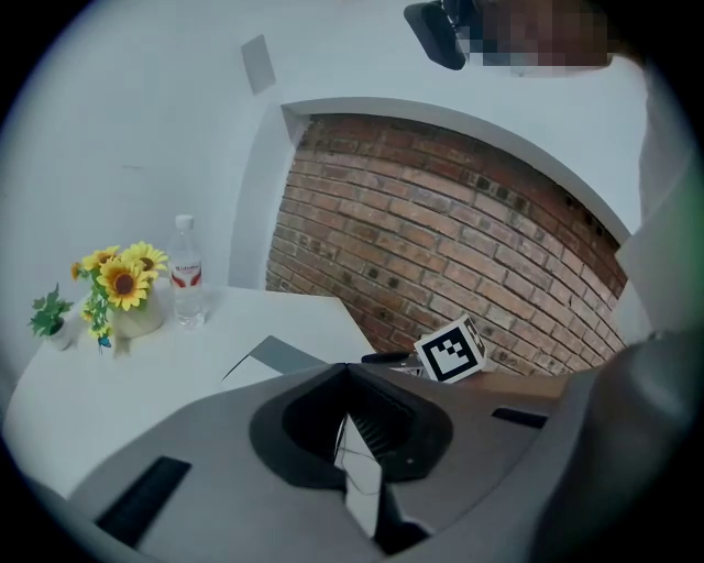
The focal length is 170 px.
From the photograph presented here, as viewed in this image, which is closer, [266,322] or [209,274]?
[266,322]

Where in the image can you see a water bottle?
[188,287]

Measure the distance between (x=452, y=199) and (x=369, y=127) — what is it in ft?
1.318

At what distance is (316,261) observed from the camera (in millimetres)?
663

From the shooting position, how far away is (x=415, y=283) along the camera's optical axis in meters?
0.527

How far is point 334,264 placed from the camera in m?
0.632

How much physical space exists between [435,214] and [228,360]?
0.644 m

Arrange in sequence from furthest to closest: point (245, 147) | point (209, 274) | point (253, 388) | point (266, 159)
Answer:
1. point (209, 274)
2. point (266, 159)
3. point (245, 147)
4. point (253, 388)

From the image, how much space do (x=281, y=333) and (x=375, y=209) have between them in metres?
0.478

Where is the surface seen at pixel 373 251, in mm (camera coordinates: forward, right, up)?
(564, 85, 103)

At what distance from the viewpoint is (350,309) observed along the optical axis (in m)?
0.641

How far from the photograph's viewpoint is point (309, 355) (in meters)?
0.343

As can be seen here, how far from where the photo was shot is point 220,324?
316 millimetres

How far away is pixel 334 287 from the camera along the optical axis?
2.132ft

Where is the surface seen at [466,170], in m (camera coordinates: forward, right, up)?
(0.395, 0.366, 0.342)

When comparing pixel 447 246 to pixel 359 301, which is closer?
pixel 447 246

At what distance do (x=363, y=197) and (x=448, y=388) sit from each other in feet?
1.936

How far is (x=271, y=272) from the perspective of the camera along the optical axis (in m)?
0.783
